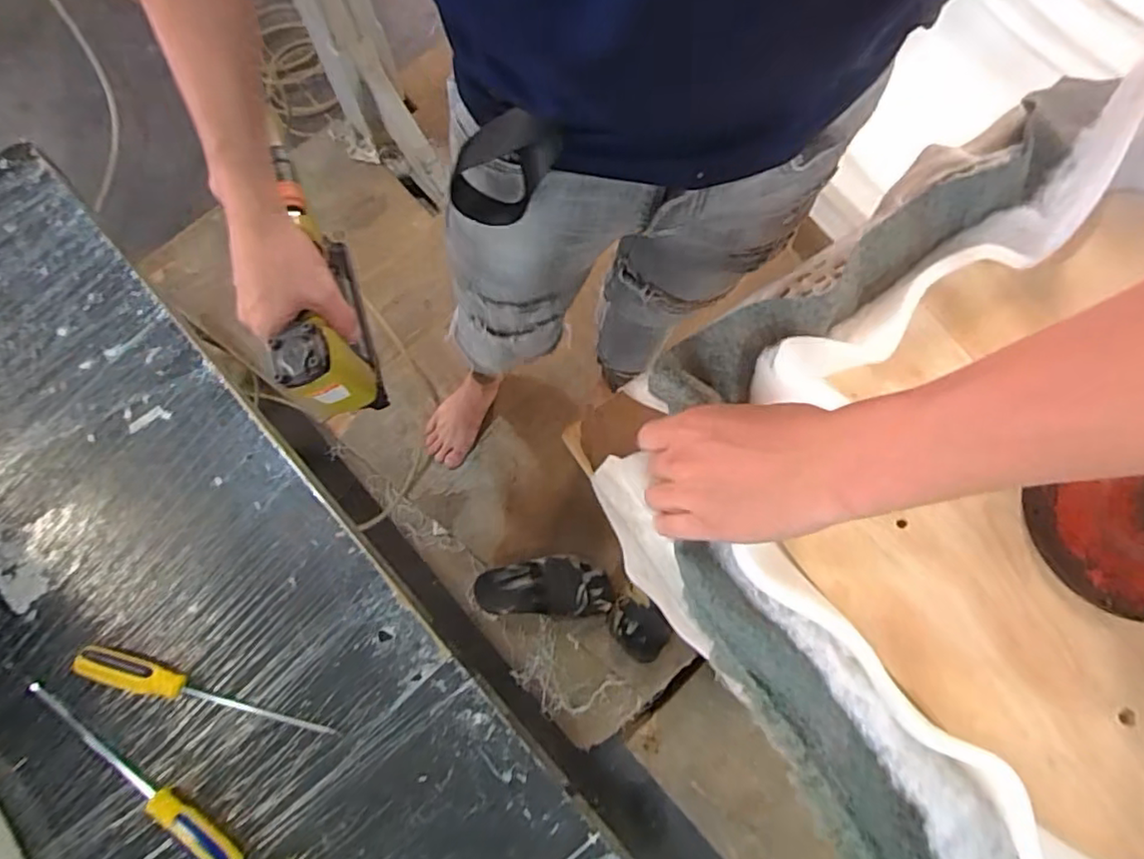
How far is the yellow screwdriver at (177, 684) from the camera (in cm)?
66.4
